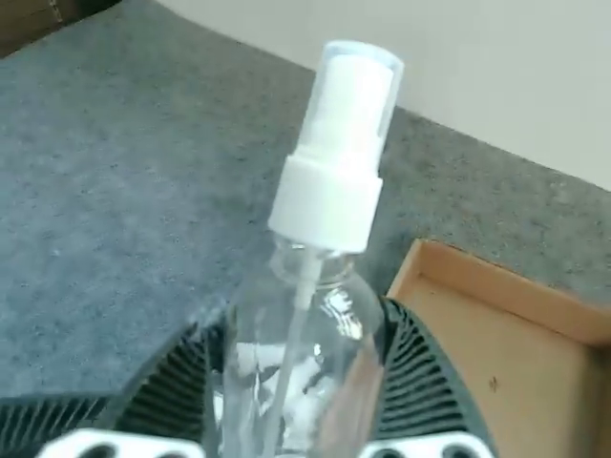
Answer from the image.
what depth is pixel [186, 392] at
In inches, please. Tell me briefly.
About 3.4 inches from the camera.
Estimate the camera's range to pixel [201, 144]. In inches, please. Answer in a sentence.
It's about 16.6 inches away.
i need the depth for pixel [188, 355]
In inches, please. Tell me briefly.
Maybe 3.7 inches.
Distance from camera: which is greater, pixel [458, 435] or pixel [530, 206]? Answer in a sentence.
Pixel [530, 206] is deeper.
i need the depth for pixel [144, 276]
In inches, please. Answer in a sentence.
The camera is 13.2 inches from pixel [144, 276].
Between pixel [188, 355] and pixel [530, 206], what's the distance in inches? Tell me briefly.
Somewhere around 13.7 inches.
